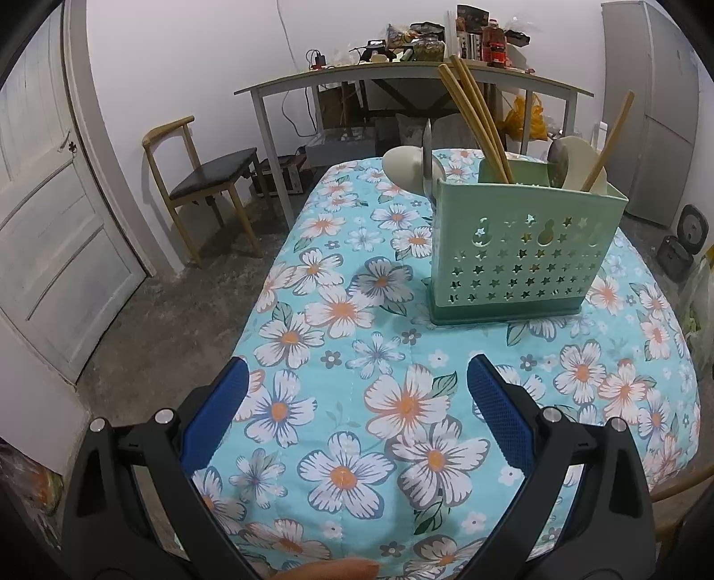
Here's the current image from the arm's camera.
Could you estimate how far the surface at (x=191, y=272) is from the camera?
1.190 meters
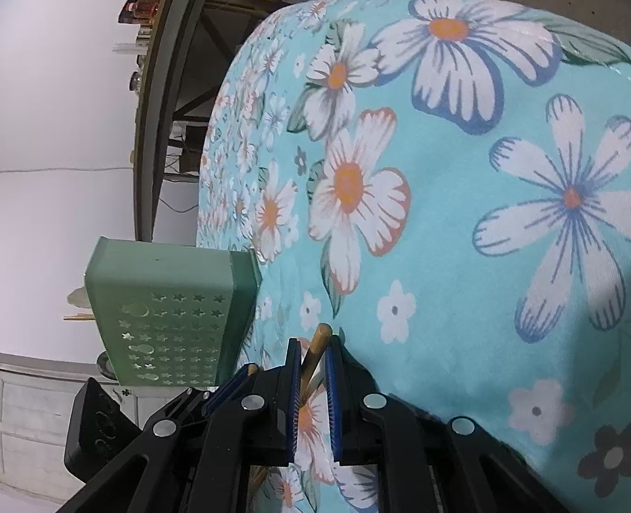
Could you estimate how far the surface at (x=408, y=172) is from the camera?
0.082 meters
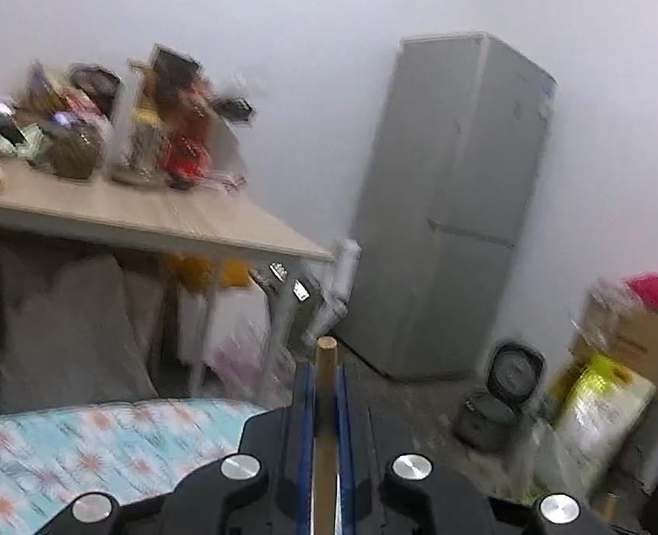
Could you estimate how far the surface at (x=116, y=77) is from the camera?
1.676 meters
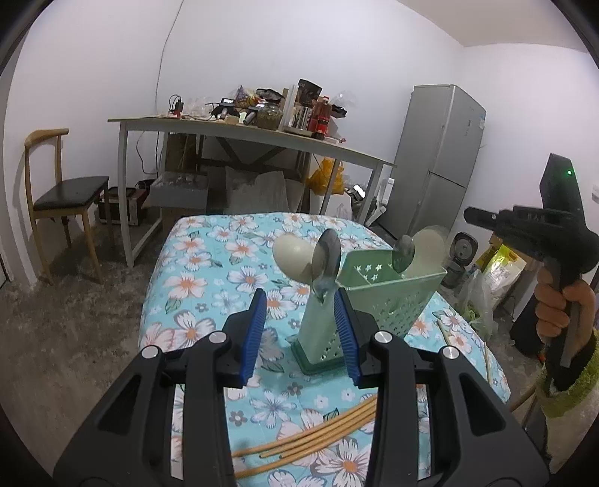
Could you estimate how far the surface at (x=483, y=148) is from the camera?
1.701 meters
